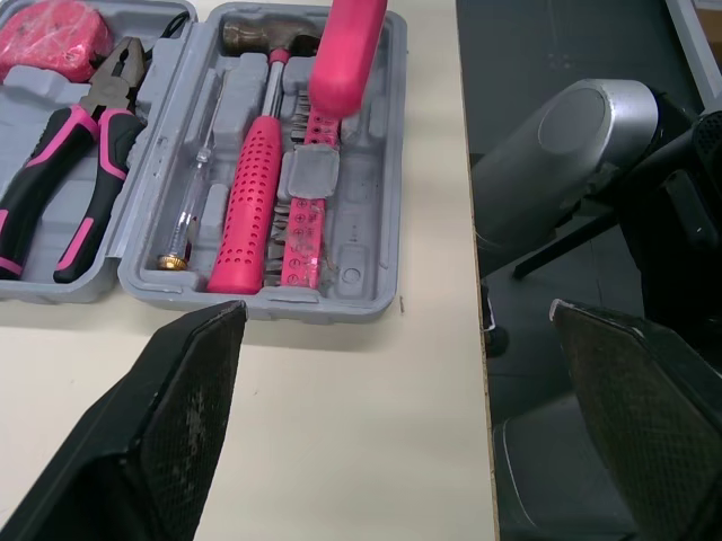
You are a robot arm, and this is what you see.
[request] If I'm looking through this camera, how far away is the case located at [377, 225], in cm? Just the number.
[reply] 21.7
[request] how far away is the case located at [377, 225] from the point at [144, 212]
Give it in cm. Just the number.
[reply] 10.8
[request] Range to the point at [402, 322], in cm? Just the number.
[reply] 20.2
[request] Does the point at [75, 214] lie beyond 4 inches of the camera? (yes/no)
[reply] yes
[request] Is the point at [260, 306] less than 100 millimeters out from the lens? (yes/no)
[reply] no
